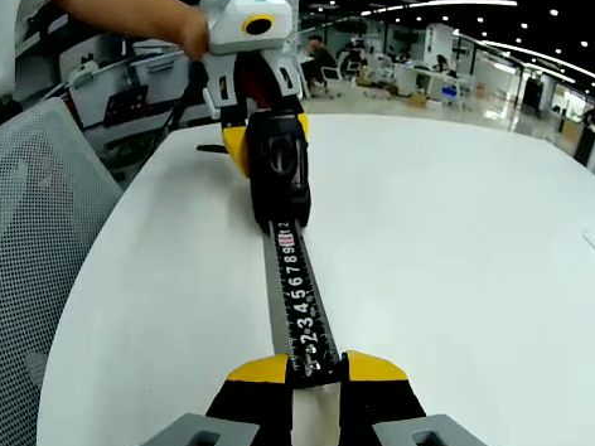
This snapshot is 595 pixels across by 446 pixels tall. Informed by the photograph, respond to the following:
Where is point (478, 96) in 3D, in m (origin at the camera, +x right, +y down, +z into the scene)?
(3.730, -2.669, 4.178)

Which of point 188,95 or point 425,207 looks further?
point 188,95

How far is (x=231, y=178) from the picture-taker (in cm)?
31.8

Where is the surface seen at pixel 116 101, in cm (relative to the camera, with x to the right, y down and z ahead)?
(-88.5, -57.3, 97.2)

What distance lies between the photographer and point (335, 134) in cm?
45.0

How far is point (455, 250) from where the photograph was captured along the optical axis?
20.2cm

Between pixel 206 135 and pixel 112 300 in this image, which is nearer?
pixel 112 300

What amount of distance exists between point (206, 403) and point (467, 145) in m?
0.559

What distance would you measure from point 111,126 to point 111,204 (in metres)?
1.049

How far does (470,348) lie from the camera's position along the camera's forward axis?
12.7 centimetres

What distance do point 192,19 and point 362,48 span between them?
19.505 feet

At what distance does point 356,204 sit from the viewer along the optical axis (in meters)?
0.263

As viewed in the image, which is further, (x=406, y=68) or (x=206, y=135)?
(x=406, y=68)

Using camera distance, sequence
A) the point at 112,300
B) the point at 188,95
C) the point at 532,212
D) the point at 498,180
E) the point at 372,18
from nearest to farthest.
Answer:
the point at 112,300
the point at 532,212
the point at 498,180
the point at 188,95
the point at 372,18

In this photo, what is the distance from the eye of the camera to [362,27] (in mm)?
4602

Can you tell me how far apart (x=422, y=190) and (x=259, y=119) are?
200 millimetres

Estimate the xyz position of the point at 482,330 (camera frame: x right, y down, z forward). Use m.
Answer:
(0.120, 0.073, 0.135)

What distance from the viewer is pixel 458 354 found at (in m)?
0.125

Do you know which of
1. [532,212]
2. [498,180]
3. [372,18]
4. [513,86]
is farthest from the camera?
[372,18]

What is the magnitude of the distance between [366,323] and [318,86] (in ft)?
16.458

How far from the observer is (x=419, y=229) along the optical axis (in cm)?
22.7

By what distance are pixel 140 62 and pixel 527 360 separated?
1.485m

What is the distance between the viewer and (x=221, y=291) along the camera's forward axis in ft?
0.581
